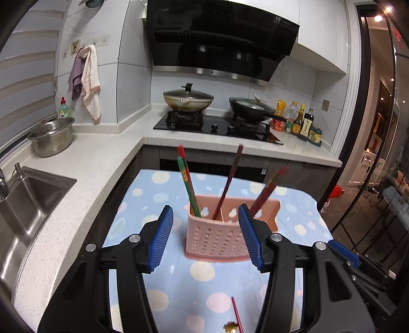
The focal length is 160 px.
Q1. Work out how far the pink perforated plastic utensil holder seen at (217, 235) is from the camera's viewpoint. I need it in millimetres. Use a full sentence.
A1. Relative to the camera, the pink perforated plastic utensil holder seen at (217, 235) sits at a depth of 259 millimetres.

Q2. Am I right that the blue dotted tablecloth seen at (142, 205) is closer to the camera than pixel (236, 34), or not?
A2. yes

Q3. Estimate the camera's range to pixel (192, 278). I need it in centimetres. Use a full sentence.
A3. The camera is separated from pixel (192, 278) by 26.4 centimetres.

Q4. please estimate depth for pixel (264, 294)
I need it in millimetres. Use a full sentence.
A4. In camera coordinates, pixel (264, 294) has a depth of 234 millimetres.

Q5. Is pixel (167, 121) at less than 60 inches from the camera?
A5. yes

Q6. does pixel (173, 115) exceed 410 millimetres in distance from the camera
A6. yes

